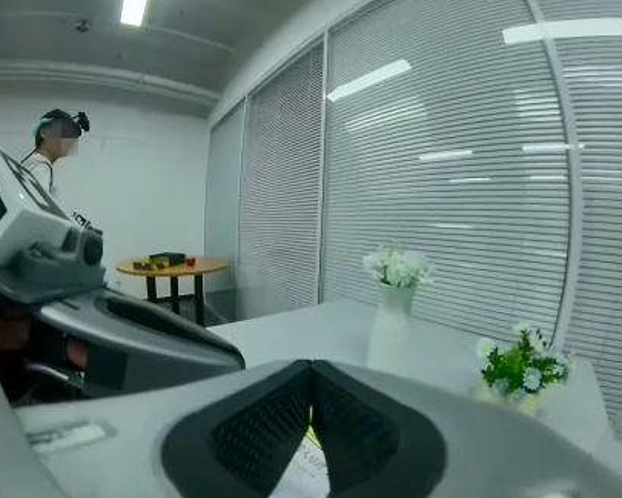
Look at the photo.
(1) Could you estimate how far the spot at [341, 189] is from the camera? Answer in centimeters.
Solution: 120.1 cm
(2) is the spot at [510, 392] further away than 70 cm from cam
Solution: no
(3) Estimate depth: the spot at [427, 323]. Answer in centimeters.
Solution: 84.5 cm
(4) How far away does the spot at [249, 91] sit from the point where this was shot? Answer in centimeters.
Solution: 198.4 cm
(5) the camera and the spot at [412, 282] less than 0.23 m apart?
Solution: no
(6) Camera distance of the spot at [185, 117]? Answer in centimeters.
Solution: 285.2 cm
